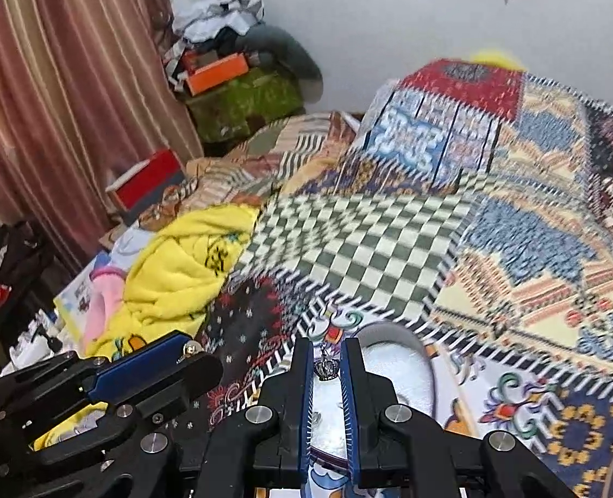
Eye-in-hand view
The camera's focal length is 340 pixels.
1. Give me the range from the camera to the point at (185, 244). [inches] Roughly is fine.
approximately 20 inches
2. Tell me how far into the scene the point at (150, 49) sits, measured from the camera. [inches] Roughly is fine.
approximately 57 inches
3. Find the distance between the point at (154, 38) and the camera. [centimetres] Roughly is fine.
approximately 154 centimetres
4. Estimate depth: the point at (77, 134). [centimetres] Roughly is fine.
approximately 134 centimetres
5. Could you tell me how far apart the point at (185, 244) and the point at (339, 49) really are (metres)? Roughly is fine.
approximately 1.36 metres
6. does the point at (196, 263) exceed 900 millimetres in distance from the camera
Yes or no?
no
